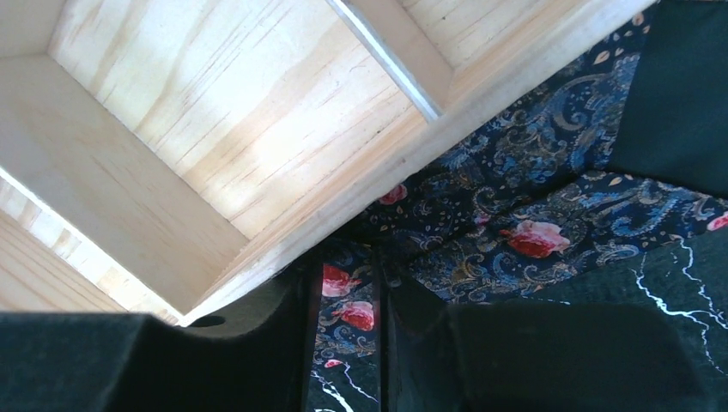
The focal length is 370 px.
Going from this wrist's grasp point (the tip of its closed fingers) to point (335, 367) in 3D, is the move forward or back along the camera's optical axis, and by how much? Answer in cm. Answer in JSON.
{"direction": "forward", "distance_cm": 4.9}

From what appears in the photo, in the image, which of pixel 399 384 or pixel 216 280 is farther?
pixel 216 280

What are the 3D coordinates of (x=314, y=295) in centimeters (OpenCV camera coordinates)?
(-1.7, 3.0, 12.9)

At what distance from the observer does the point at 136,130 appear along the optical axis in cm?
14.5

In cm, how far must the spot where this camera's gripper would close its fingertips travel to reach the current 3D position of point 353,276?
1.2

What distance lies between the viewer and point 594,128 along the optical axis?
10.7 cm

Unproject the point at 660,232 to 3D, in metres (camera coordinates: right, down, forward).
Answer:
(0.093, 0.007, 0.116)

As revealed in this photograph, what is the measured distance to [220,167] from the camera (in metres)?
0.145

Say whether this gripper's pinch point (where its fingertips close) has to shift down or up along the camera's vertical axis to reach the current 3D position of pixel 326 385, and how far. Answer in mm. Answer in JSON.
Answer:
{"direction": "down", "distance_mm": 82}

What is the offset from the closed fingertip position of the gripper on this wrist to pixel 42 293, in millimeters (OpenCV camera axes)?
(-159, 25, 41)

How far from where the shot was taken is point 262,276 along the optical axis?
0.105 m

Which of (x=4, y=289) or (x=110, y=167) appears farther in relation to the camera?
(x=4, y=289)

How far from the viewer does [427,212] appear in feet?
0.437

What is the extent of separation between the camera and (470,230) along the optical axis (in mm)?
133

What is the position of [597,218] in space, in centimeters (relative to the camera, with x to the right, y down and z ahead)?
(7.4, 0.3, 11.7)

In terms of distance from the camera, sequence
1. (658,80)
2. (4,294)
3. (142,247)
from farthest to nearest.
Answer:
(4,294) > (142,247) > (658,80)

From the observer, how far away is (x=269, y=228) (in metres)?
0.142

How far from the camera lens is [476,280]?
0.140 metres

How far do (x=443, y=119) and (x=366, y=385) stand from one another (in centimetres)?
17.1

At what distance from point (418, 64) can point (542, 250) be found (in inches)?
3.30

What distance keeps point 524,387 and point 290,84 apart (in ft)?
0.371

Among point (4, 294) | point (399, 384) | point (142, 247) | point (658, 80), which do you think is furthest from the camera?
point (4, 294)

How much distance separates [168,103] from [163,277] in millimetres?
63

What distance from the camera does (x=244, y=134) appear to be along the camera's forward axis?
13.5 centimetres

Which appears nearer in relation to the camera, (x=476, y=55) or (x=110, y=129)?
(x=476, y=55)

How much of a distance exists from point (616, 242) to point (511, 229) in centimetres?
3.4

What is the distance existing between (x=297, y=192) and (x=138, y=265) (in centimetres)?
5.8
